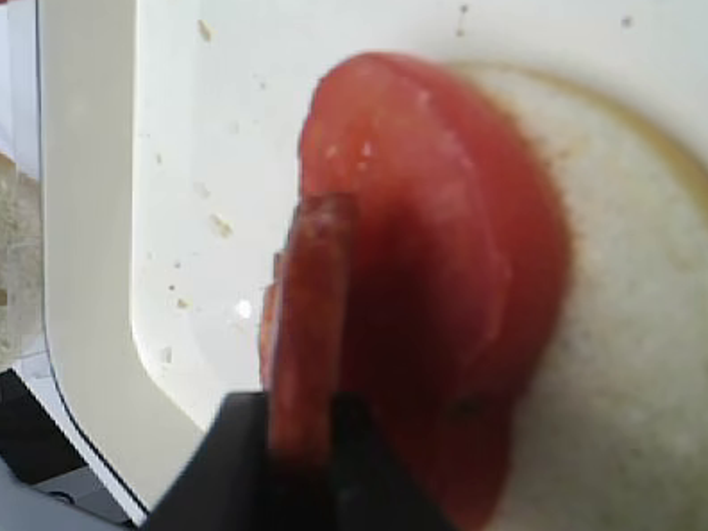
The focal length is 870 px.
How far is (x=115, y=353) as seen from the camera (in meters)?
0.265

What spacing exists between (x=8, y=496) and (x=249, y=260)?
0.797 feet

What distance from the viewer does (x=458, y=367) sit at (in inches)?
4.98

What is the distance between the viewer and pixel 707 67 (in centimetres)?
11.8

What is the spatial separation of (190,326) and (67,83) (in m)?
0.074

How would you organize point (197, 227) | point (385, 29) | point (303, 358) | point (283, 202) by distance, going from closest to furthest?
point (303, 358), point (385, 29), point (283, 202), point (197, 227)

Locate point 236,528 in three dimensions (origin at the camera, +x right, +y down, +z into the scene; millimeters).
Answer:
(-11, 25, 85)

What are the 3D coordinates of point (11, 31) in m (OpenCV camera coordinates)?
(-0.092, -0.063, 0.227)

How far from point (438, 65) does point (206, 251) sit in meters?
0.111

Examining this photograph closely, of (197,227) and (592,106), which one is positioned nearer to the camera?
(592,106)

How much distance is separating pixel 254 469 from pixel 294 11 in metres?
0.112

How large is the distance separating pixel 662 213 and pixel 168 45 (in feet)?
0.473

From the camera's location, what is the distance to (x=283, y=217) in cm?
19.6

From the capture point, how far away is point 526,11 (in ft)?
0.449

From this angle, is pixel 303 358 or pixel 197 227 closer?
pixel 303 358

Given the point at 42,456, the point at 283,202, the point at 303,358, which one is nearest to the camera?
the point at 303,358

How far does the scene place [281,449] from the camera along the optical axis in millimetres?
100

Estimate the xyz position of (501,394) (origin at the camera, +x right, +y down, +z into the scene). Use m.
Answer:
(0.022, 0.019, 0.133)

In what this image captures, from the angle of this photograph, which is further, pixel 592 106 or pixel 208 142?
pixel 208 142

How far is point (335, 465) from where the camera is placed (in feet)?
0.320

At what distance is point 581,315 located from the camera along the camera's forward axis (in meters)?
0.125

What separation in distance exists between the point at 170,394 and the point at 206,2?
0.381ft

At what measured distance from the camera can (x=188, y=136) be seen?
0.724 feet
